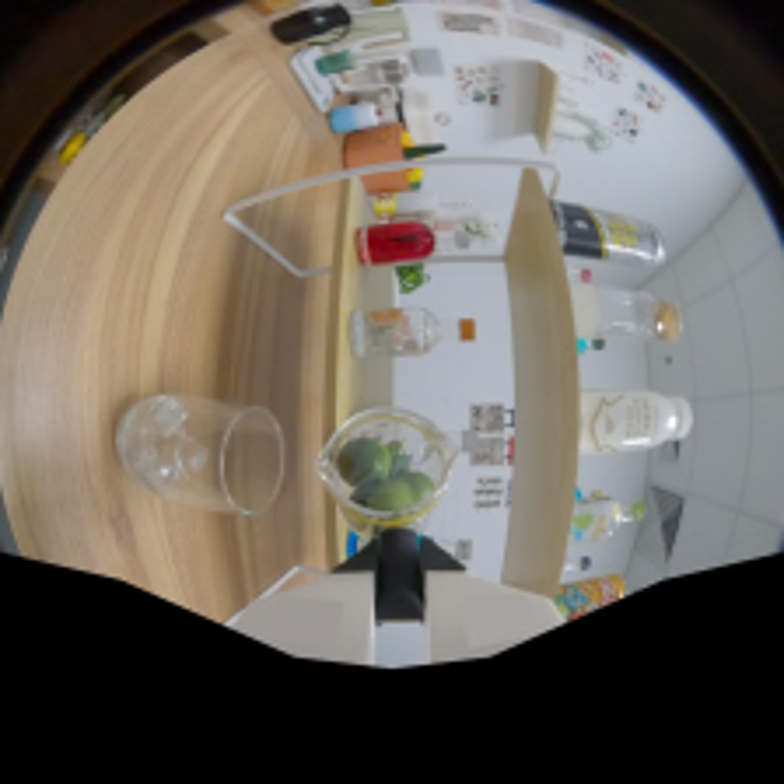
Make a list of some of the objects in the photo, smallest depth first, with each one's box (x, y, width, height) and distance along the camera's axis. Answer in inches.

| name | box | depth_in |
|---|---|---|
| clear drinking glass | [116, 396, 168, 118] | 5.1 |
| colorful can | [553, 574, 73, 46] | 7.2 |
| white bottle | [581, 392, 112, 63] | 7.3 |
| clear glass jar | [570, 280, 112, 63] | 7.7 |
| clear glass jar | [350, 308, 126, 49] | 8.9 |
| wooden shelf | [500, 172, 78, 423] | 9.0 |
| red bottle | [357, 220, 77, 46] | 9.3 |
| wooden shelf | [326, 178, 70, 386] | 9.6 |
| terracotta pot | [343, 122, 67, 74] | 21.5 |

